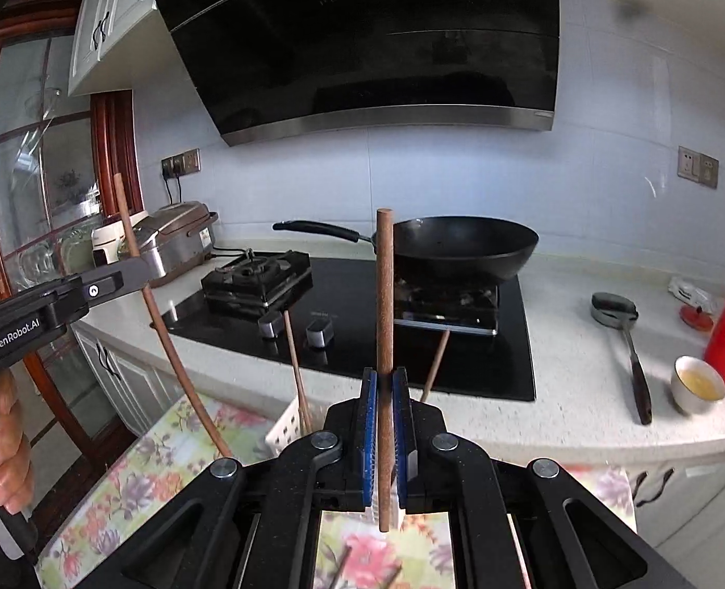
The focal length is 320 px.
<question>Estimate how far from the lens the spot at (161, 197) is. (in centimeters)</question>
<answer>119.2 centimeters or so.</answer>
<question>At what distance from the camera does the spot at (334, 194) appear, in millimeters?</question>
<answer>I'd say 918 millimeters.</answer>
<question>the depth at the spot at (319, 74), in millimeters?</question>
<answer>Maybe 612 millimeters.</answer>
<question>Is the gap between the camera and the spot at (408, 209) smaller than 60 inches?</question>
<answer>Yes</answer>
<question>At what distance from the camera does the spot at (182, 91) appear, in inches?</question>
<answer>Estimated at 36.6 inches.</answer>
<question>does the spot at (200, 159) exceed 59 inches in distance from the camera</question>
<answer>No</answer>
